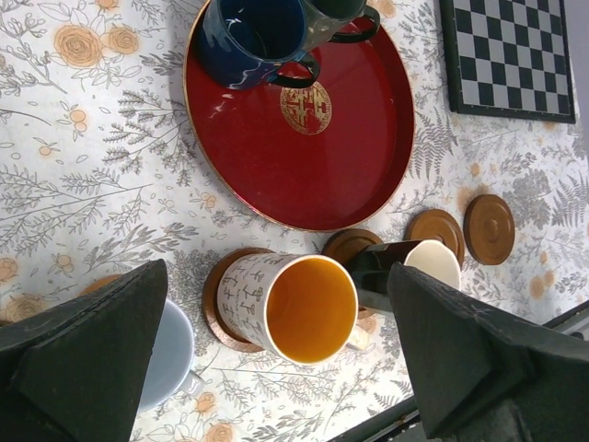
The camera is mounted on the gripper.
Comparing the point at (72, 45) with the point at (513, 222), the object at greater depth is the point at (513, 222).
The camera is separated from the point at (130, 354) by 11.3 cm.
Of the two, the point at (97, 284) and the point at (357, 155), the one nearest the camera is the point at (97, 284).
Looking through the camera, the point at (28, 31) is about 33.9 cm away.
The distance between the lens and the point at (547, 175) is 71.1 cm.
